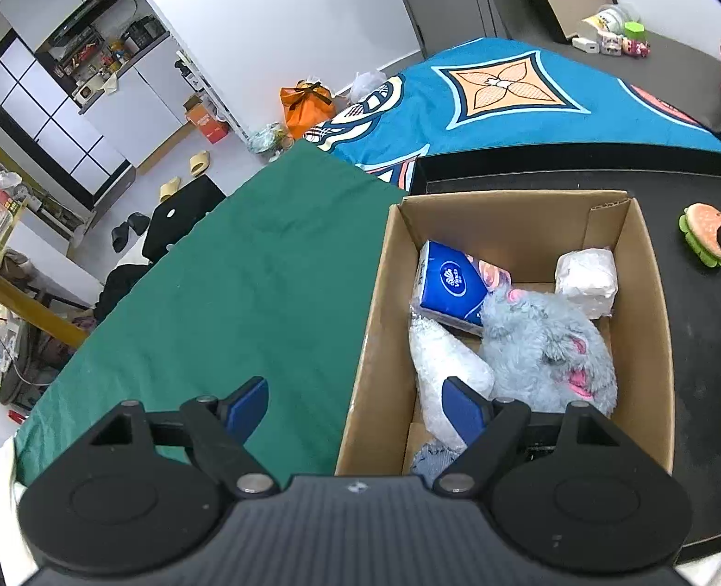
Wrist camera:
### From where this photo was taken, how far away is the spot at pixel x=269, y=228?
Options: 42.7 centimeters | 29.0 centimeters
42.7 centimeters

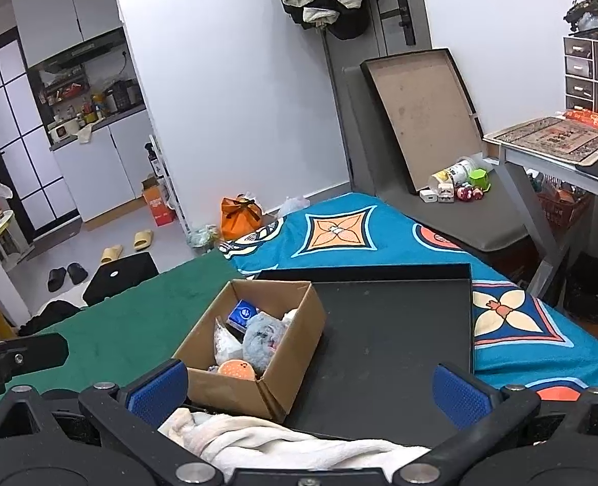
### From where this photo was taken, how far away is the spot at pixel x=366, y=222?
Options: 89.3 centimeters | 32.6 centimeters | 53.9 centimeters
89.3 centimeters

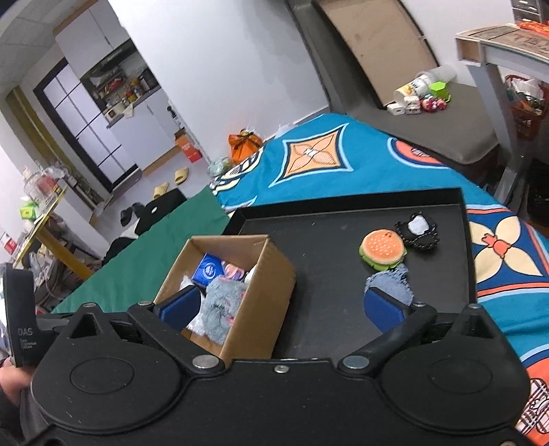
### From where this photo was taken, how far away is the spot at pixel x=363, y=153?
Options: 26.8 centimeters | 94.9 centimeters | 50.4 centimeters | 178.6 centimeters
50.4 centimeters

